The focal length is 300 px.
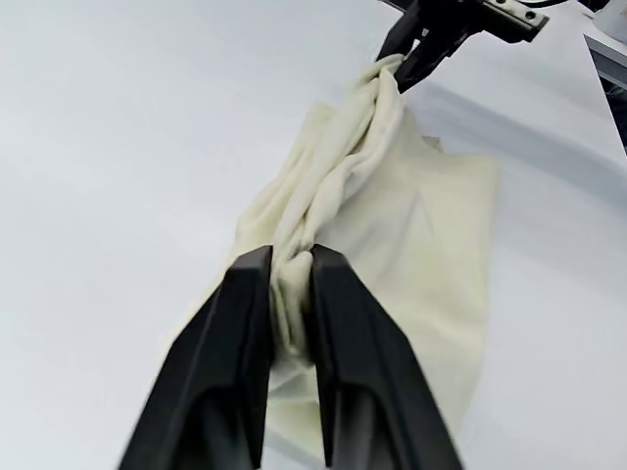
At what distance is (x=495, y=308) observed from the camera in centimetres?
19.8

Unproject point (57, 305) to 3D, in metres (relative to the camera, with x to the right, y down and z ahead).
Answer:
(-0.129, 0.028, 0.148)

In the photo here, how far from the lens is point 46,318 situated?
5.67 inches

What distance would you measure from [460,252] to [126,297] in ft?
0.68

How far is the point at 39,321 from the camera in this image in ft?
0.47

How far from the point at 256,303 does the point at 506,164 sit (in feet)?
1.04

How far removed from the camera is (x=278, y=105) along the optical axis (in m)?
0.26

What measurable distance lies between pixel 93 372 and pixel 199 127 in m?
0.18

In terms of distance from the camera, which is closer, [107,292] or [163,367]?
[163,367]

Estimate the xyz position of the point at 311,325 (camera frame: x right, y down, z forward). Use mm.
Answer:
(-1, 18, 71)

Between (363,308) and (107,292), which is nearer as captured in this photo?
(363,308)

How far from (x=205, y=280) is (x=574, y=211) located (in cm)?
32.2

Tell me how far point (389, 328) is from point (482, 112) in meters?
0.36

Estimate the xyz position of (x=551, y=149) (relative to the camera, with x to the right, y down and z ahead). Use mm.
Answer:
(255, -108, 319)

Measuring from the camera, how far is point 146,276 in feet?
0.54

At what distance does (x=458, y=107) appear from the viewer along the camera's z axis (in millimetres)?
329

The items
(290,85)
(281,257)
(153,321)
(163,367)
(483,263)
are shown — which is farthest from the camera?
(290,85)

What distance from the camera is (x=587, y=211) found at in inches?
10.79

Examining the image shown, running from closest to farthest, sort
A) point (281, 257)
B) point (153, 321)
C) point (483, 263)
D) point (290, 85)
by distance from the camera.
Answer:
point (281, 257) → point (153, 321) → point (483, 263) → point (290, 85)

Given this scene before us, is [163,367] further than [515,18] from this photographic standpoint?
No

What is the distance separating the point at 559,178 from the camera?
295 mm

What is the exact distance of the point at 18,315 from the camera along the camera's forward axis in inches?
5.62
